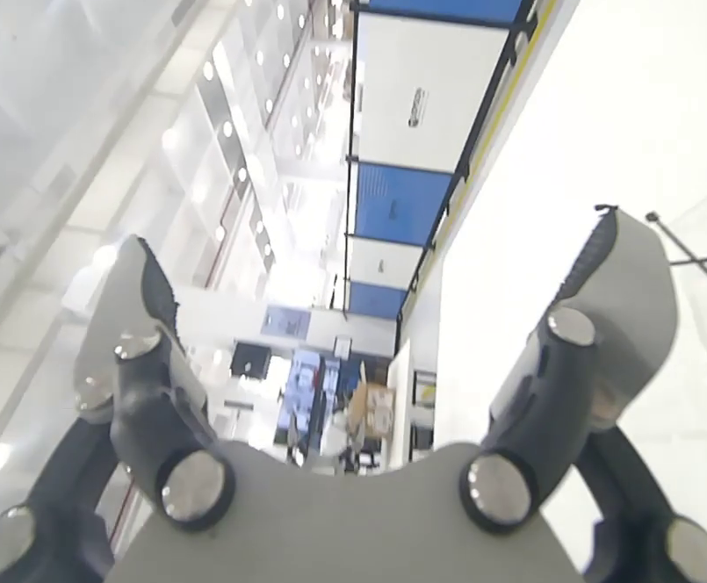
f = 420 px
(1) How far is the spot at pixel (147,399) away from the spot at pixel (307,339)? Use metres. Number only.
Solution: 5.76
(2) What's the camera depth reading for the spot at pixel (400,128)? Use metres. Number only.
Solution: 2.94
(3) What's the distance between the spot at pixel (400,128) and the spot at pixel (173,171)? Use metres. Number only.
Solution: 3.13
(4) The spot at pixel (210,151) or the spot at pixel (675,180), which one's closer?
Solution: spot at pixel (675,180)
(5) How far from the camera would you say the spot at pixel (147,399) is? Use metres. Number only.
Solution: 0.08
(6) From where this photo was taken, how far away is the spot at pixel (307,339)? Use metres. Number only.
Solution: 5.78
